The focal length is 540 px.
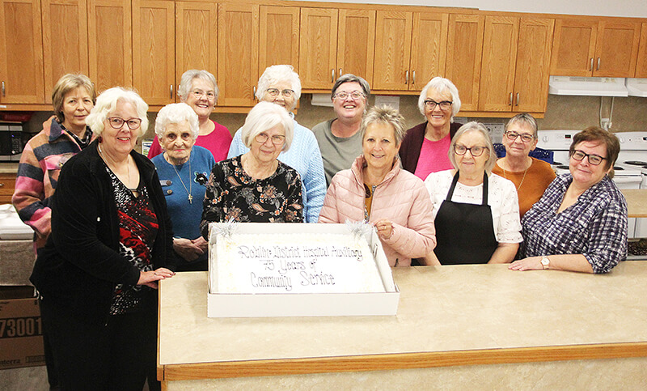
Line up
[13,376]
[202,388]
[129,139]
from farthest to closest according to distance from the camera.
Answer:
1. [13,376]
2. [129,139]
3. [202,388]

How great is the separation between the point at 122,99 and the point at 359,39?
305cm

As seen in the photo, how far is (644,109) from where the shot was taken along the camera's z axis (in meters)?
5.57

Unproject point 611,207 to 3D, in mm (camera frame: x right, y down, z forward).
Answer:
(1079, 46, 2033)

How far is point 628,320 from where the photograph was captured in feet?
5.49

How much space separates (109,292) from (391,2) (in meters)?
3.85

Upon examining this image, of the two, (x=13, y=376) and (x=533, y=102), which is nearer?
(x=13, y=376)

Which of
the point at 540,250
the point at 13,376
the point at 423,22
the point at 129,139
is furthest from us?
the point at 423,22

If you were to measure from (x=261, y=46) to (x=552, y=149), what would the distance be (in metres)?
2.98

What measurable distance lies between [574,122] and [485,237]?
385 cm

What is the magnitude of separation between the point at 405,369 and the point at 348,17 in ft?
11.7

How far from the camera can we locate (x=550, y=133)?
208 inches

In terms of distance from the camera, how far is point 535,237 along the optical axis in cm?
223

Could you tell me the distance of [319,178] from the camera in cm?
247

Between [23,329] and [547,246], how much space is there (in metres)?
2.66

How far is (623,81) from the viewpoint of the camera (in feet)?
16.6

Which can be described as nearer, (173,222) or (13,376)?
(173,222)

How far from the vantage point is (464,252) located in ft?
7.38

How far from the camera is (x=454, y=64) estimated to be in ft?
15.4

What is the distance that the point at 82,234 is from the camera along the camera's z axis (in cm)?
170

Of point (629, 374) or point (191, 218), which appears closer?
point (629, 374)

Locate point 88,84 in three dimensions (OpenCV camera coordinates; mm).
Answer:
(-1011, -477, 2330)

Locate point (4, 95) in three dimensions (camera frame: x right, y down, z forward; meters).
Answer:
(-2.42, -0.76, 4.11)
